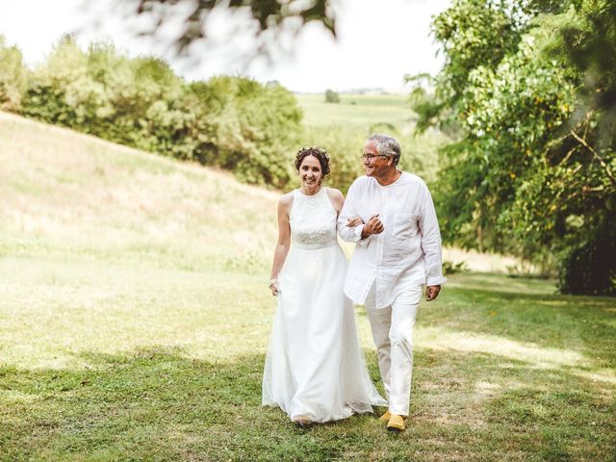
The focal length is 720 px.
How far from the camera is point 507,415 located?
5926mm

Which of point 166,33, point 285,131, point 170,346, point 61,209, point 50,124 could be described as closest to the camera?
point 166,33

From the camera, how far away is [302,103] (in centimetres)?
6234

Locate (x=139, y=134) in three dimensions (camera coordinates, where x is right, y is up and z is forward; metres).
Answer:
(-9.37, 5.36, 39.69)

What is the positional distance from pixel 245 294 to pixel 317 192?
9278 mm

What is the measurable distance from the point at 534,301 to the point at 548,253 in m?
11.7

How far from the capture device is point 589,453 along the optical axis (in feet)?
16.5

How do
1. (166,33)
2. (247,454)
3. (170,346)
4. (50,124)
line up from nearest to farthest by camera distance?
(166,33) < (247,454) < (170,346) < (50,124)

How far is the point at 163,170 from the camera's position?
34375 millimetres

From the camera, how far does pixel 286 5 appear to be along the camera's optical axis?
11.0 ft

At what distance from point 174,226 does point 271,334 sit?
20.5 metres

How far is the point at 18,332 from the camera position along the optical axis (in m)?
9.26

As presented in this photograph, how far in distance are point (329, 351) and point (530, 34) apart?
1026 cm

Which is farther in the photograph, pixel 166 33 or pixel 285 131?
pixel 285 131

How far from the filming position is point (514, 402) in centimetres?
634

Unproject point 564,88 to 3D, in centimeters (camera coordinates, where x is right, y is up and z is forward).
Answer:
(459, 256, 1280)

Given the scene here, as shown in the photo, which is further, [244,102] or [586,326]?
[586,326]

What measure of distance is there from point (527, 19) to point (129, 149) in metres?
25.5

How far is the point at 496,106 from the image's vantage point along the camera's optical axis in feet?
44.9

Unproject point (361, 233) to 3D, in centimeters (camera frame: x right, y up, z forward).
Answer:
(40, -2, 534)

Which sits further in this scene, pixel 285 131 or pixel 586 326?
pixel 285 131

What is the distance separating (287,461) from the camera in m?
4.72

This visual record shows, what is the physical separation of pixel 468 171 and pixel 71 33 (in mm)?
15738
